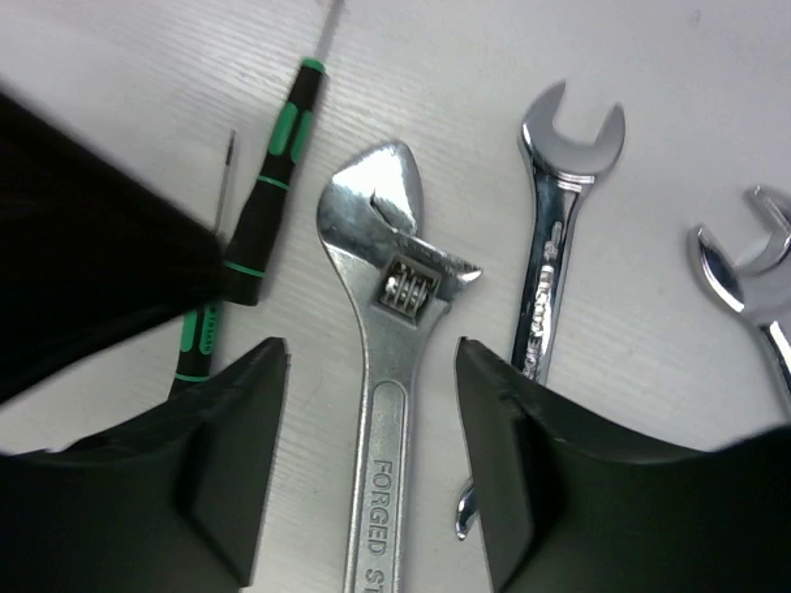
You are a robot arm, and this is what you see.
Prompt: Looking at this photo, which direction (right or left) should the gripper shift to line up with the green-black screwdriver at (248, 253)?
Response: Left.

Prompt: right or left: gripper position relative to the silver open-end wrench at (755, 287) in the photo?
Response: Left.

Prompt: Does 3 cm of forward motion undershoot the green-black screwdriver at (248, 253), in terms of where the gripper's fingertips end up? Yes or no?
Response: Yes.

